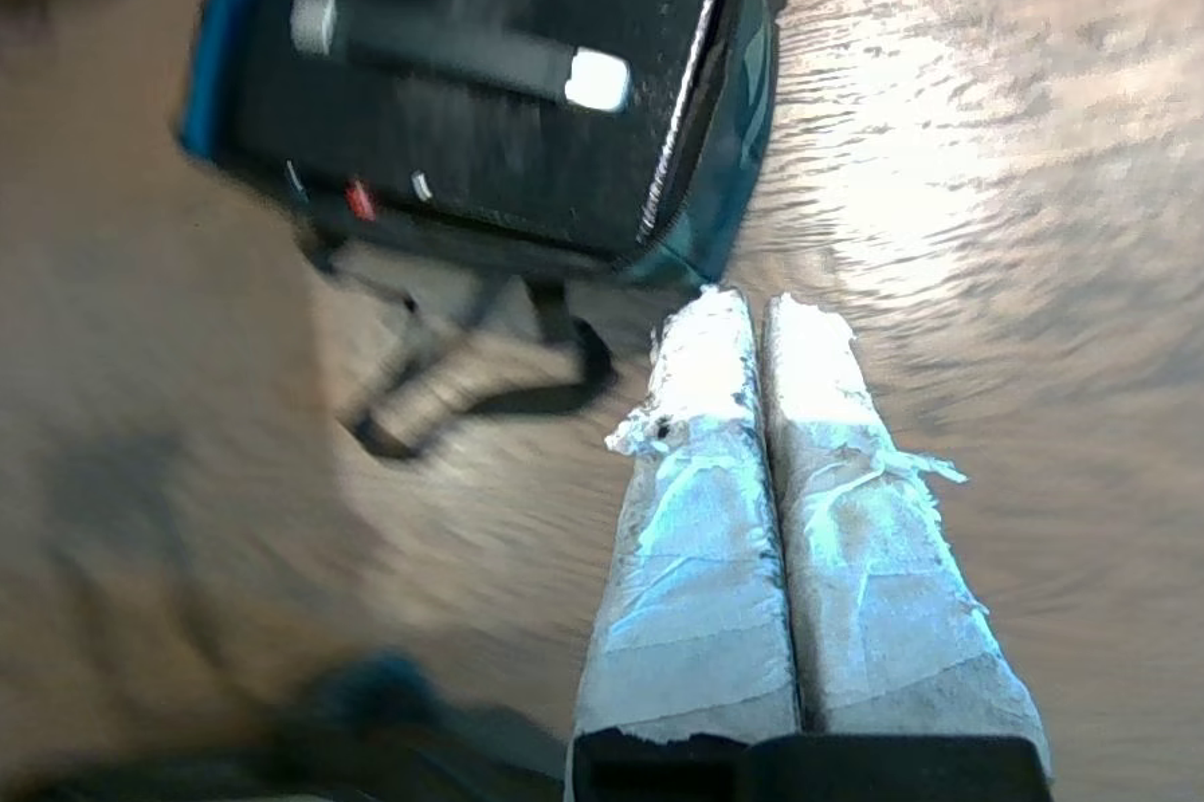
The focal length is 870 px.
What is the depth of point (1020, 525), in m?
0.554
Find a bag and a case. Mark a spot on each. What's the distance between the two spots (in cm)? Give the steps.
Bag: at (742, 116), depth ≈ 47.4 cm
Case: at (517, 158), depth ≈ 45.9 cm
Gap in the image plane ≈ 12.3 cm
Depth gap = 47.4 − 45.9 = 1.5 cm
Distance = √(gap in the image plane² + depth gap²) = √(12.3² + 1.5²) = 12.4 cm
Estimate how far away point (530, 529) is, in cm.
61.2
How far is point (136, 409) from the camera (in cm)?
66.7
